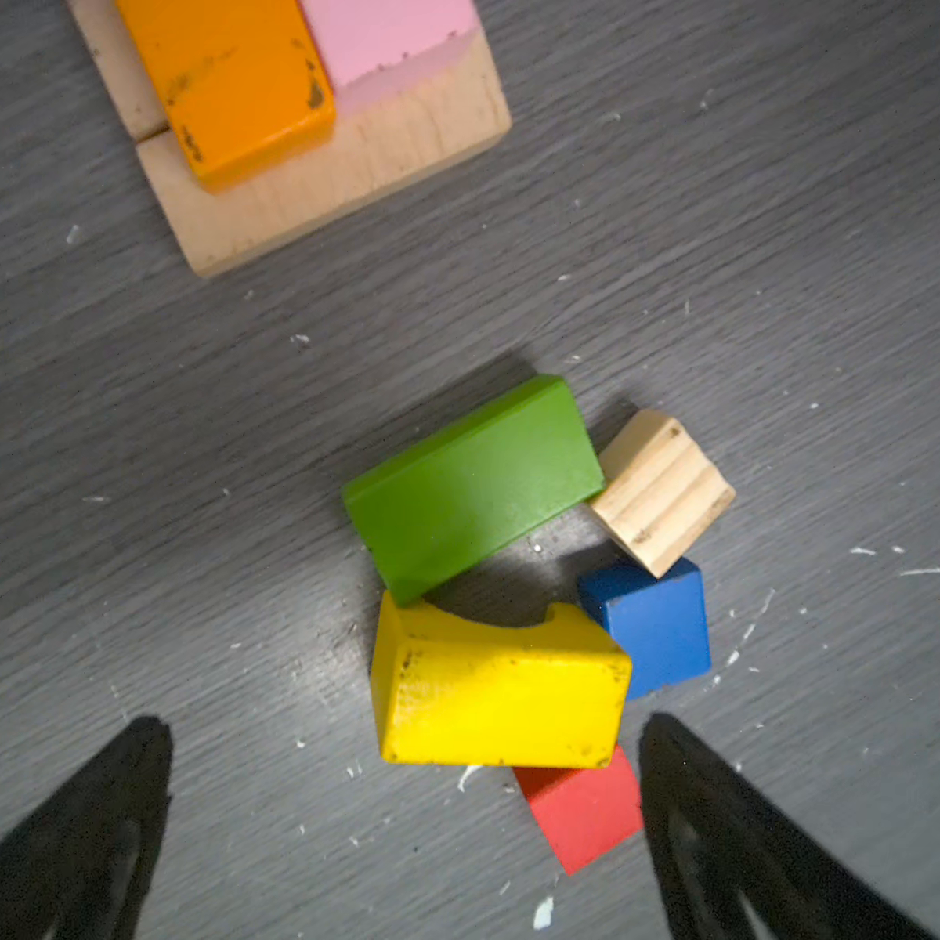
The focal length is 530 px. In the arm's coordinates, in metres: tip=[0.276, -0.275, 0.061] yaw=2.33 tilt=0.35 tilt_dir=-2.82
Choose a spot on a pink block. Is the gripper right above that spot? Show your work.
Pink block: at (388, 44)
Where the gripper would land: (367, 638)
Offset right in the picture ≈ 0.002 m
Offset up in the picture ≈ 0.118 m
Picture right, in the arm's axes = (cos(yaw), sin(yaw)) = (cos(2.33), sin(2.33)) = (-0.688, 0.725)
Picture up, in the arm's axes = (-sin(yaw), cos(yaw)) = (-0.725, -0.688)
Move = offset right · picture right + offset up · picture up = 0.002 · (-0.688, 0.725) + 0.118 · (-0.725, -0.688) = (-0.087, -0.080) m
Target = tip + move = (0.276, -0.275) + (-0.087, -0.080) = (0.189, -0.355) m
Distance to move = √((-0.087)² + (-0.080)²) = 0.118 m
Lined up (within 0.02 m)? 0.118 ≥ 0.02, so no
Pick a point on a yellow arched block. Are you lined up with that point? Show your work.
Yellow arched block: at (482, 693)
Where the gripper would land: (367, 638)
Offset right in the picture ≈ 0.026 m
Offset up in the picture ≈ -0.008 m
Picture right, in the arm's axes = (cos(yaw), sin(yaw)) = (cos(2.33), sin(2.33)) = (-0.688, 0.725)
Picture up, in the arm's axes = (-sin(yaw), cos(yaw)) = (-0.725, -0.688)
Move = offset right · picture right + offset up · picture up = 0.026 · (-0.688, 0.725) + (-0.008) · (-0.725, -0.688) = (-0.012, 0.024) m
Target = tip + move = (0.276, -0.275) + (-0.012, 0.024) = (0.264, -0.251) m
Distance to move = √((-0.012)² + 0.024²) = 0.027 m
Lined up (within 0.02 m)? 0.027 ≥ 0.02, so no
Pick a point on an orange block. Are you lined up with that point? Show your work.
Orange block: at (231, 53)
Where the gripper would land: (367, 638)
Offset right in the picture ≈ -0.025 m
Offset up in the picture ≈ 0.115 m
Picture right, in the arm's axes = (cos(yaw), sin(yaw)) = (cos(2.33), sin(2.33)) = (-0.688, 0.725)
Picture up, in the arm's axes = (-sin(yaw), cos(yaw)) = (-0.725, -0.688)
Move = offset right · picture right + offset up · picture up = -0.025 · (-0.688, 0.725) + 0.115 · (-0.725, -0.688) = (-0.066, -0.097) m
Target = tip + move = (0.276, -0.275) + (-0.066, -0.097) = (0.210, -0.372) m
Distance to move = √((-0.066)² + (-0.097)²) = 0.117 m
Lined up (within 0.02 m)? 0.117 ≥ 0.02, so no
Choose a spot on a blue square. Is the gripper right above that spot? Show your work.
Blue square: at (648, 612)
Where the gripper would land: (367, 638)
Offset right in the picture ≈ 0.076 m
Offset up in the picture ≈ 0.002 m
Picture right, in the arm's axes = (cos(yaw), sin(yaw)) = (cos(2.33), sin(2.33)) = (-0.688, 0.725)
Picture up, in the arm's axes = (-sin(yaw), cos(yaw)) = (-0.725, -0.688)
Move = offset right · picture right + offset up · picture up = 0.076 · (-0.688, 0.725) + 0.002 · (-0.725, -0.688) = (-0.054, 0.054) m
Target = tip + move = (0.276, -0.275) + (-0.054, 0.054) = (0.222, -0.221) m
Distance to move = √((-0.054)² + 0.054²) = 0.076 m
Lined up (within 0.02 m)? 0.076 ≥ 0.02, so no
